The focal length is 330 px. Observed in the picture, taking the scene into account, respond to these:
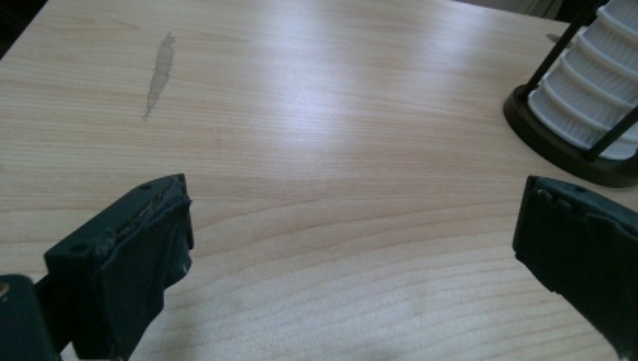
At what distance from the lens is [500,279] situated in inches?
5.73

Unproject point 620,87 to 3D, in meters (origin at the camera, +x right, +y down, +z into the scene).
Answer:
(0.179, -0.055, 0.192)

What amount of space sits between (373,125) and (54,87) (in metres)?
0.171

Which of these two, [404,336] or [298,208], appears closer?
[404,336]

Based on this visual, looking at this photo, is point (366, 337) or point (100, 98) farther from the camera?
point (100, 98)

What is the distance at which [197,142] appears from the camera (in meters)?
0.159

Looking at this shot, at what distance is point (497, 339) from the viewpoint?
4.94 inches

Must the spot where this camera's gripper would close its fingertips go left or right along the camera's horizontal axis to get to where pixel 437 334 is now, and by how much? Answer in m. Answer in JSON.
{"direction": "right", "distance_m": 0.034}

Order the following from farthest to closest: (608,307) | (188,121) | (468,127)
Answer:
1. (468,127)
2. (188,121)
3. (608,307)

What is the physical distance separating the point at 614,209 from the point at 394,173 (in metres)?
0.111

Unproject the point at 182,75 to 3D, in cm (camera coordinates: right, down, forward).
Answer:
(-8.1, -6.2, 19.2)

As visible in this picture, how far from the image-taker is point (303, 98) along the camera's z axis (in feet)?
0.674

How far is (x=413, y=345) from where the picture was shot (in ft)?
0.382

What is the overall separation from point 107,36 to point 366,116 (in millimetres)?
169

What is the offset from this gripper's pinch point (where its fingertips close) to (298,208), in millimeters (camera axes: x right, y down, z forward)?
(-19, 5, 33)

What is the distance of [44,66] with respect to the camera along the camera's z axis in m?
0.170

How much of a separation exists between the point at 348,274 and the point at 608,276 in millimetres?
81

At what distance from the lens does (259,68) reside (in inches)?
8.52

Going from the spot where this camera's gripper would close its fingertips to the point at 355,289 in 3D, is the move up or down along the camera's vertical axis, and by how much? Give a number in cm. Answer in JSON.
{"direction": "down", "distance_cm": 3.5}

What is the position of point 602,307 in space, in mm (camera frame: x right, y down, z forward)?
(61, 27, 70)

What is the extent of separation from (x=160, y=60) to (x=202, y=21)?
0.064m

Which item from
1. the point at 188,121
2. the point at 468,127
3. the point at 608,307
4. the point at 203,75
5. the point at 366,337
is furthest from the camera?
the point at 468,127

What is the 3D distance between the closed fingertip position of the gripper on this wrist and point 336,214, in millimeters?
36

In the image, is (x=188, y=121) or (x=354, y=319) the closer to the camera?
(x=354, y=319)

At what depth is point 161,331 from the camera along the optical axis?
101 millimetres

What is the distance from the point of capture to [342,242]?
139mm

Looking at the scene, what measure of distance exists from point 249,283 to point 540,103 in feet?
0.780
